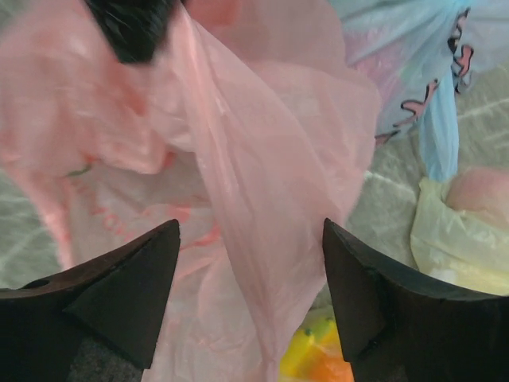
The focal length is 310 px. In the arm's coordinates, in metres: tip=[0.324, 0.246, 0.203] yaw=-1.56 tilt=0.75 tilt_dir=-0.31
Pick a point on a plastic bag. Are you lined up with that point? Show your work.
Plastic bag: at (460, 231)
Where the gripper would land, going straight down: (205, 177)
Offset right in the image ~ 0.285 m
Offset up in the image ~ -0.064 m
Image right, in the arm's axes = (cos(yaw), sin(yaw)) = (cos(-1.56), sin(-1.56)) = (0.011, -1.000)
Image up, in the arm's axes = (-sin(yaw), cos(yaw)) = (1.000, 0.011)
Move = offset right * image right + offset up * image up = 0.285 * (0.011, -1.000) + (-0.064) * (1.000, 0.011) = (-0.061, -0.286) m
Goal = tip + move = (0.324, 0.246) + (-0.061, -0.286) = (0.263, -0.040) m
Length of the move = sqrt((-0.061)**2 + (-0.286)**2) = 0.292 m
Lined up (within 0.02 m)? 0.292 >= 0.02, so no
